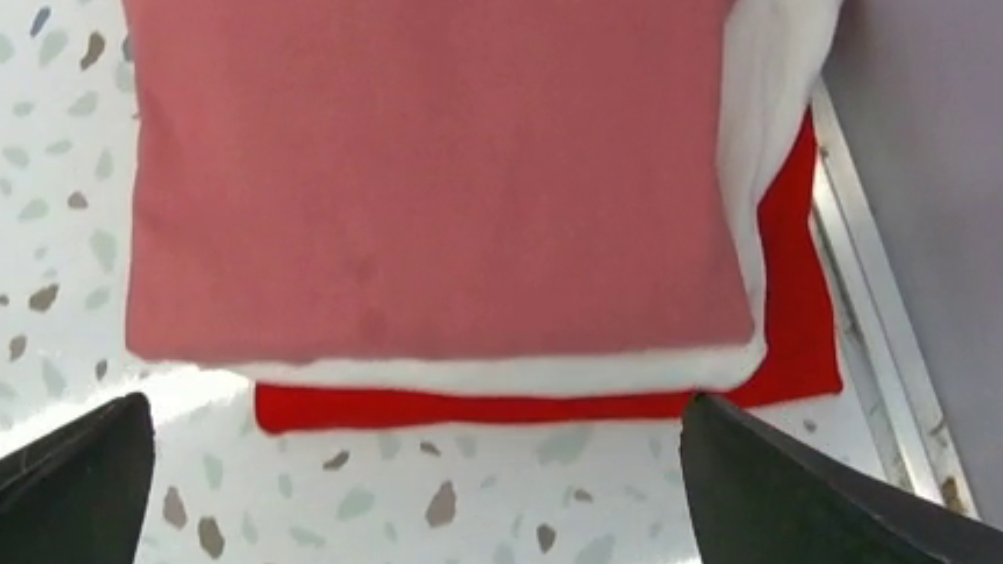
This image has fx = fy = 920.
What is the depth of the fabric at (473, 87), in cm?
35.9
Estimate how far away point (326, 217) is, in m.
0.354
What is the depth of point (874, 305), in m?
0.390
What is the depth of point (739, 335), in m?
0.332
